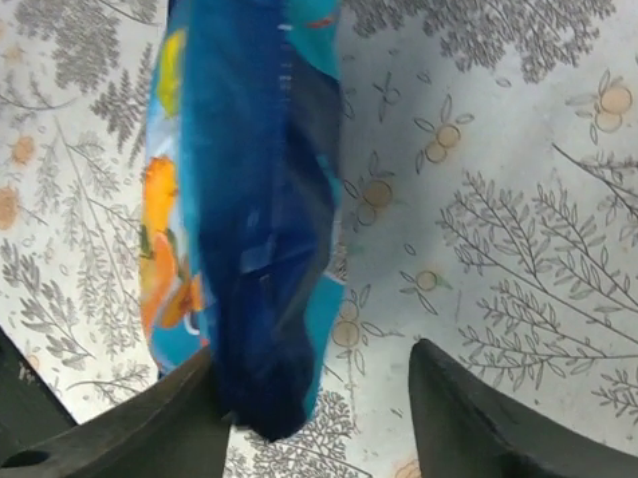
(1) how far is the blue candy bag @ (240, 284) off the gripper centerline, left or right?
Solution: 1.6 cm left.
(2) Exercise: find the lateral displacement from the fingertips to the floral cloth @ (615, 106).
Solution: 10.4 cm right.
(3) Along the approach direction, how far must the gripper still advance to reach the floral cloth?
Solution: 9.6 cm.
